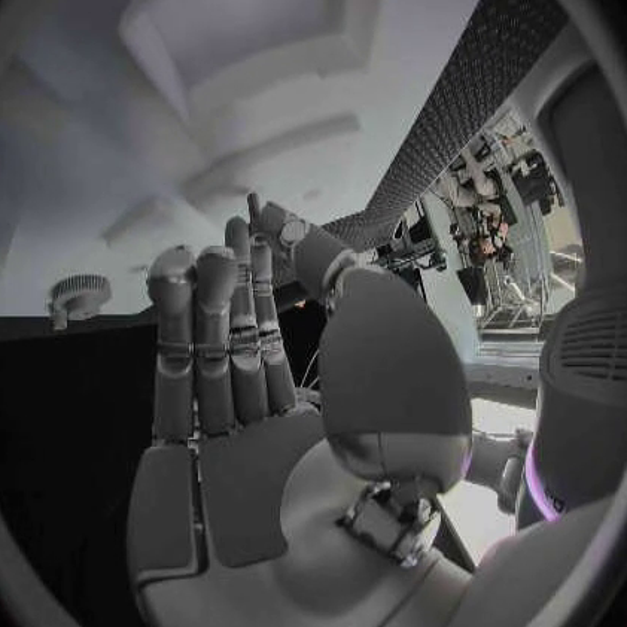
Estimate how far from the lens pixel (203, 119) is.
2.4 in.
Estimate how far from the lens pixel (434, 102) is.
3.8 in.
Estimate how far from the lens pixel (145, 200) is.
3.2 in.
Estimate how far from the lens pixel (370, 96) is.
3.1 in.
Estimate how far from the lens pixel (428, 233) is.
42.1 in.
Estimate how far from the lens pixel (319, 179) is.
5.6 in.
